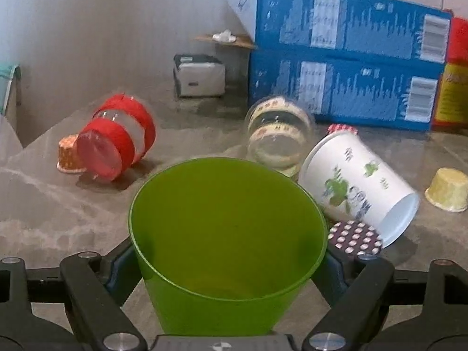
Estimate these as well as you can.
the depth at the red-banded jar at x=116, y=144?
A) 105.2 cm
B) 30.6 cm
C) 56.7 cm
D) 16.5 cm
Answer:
B
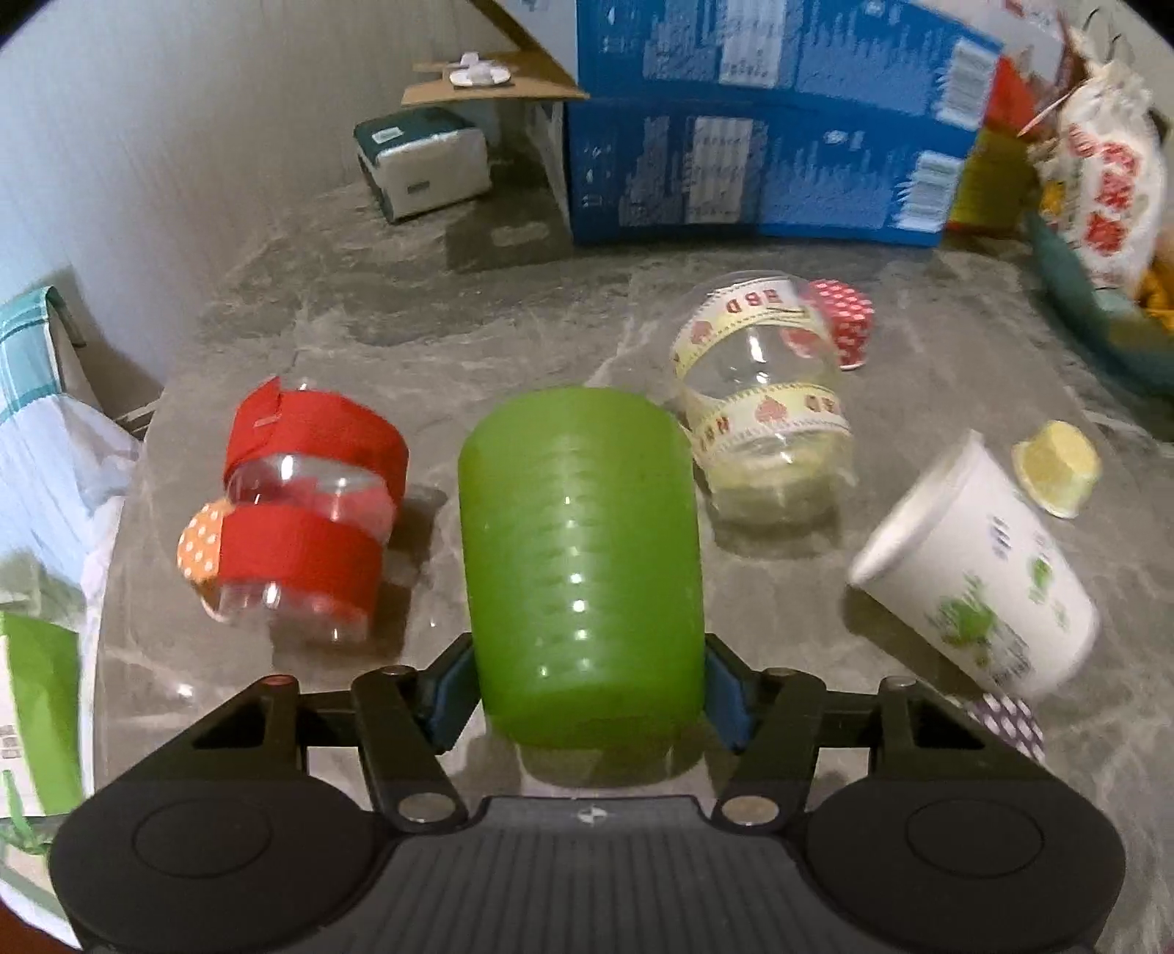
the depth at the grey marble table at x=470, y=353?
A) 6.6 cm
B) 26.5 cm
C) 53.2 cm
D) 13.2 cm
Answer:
B
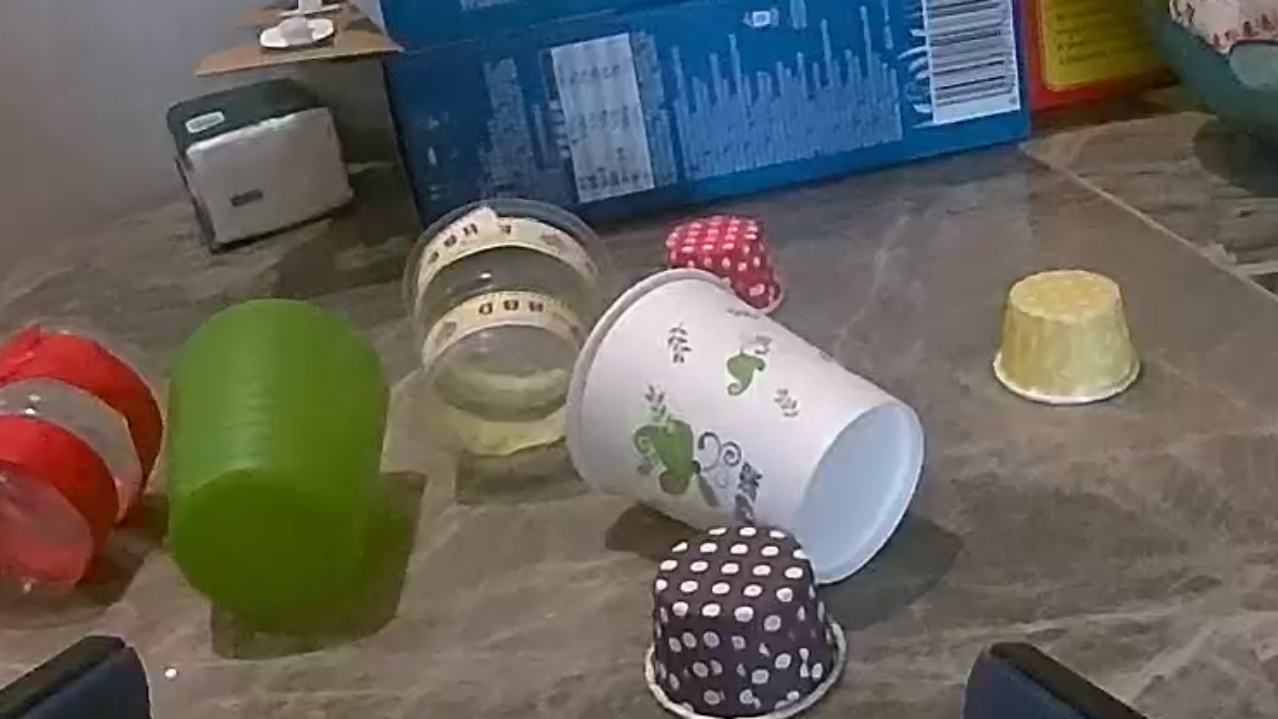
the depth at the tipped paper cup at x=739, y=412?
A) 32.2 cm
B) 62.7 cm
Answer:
A
